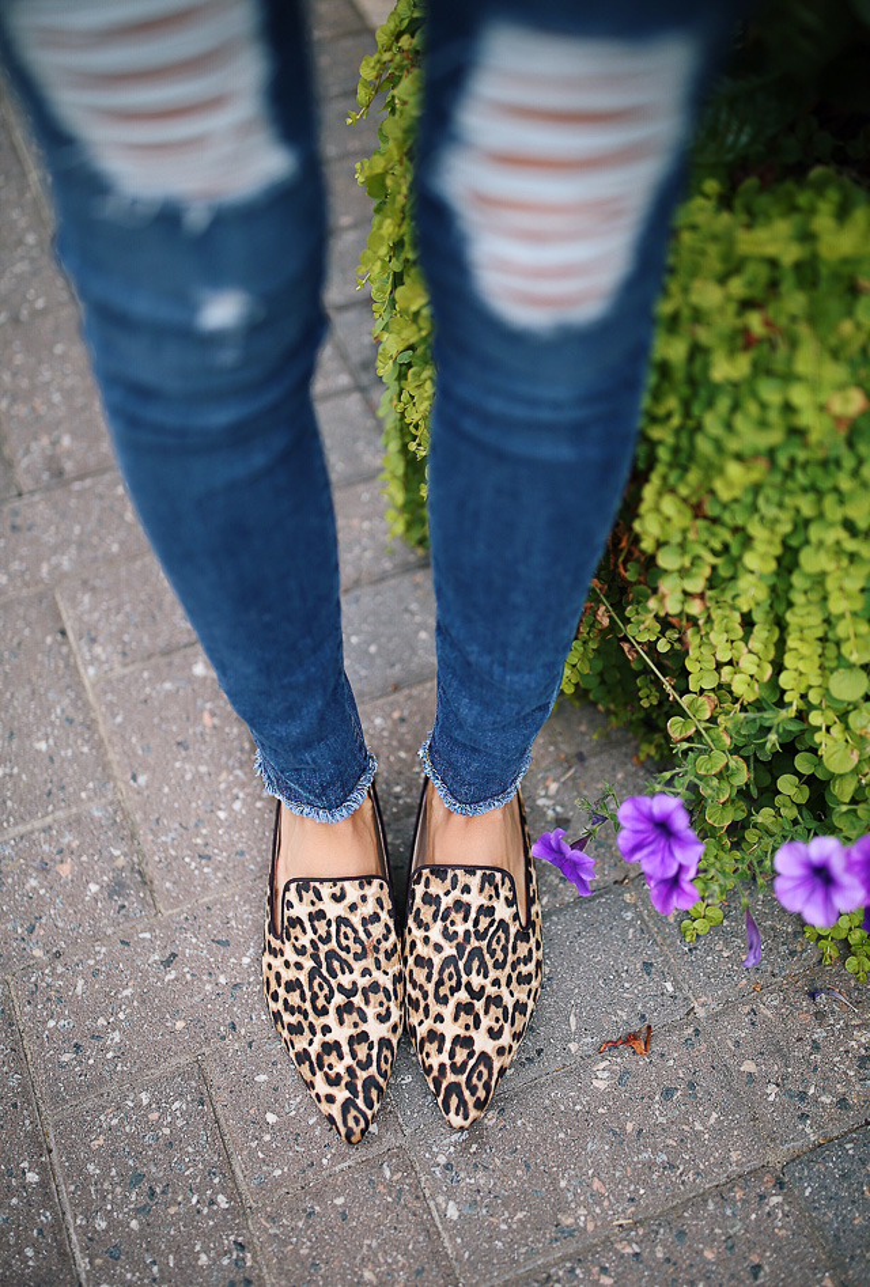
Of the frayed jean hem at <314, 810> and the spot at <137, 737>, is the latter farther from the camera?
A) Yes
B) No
A)
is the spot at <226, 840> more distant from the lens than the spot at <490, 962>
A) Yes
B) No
A)
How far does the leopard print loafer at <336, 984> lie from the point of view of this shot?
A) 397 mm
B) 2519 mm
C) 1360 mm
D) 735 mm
D)
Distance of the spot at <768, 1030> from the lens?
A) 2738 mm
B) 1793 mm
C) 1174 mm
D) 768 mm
D)
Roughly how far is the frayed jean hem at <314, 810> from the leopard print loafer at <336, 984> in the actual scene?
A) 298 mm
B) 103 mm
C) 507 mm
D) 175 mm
B)
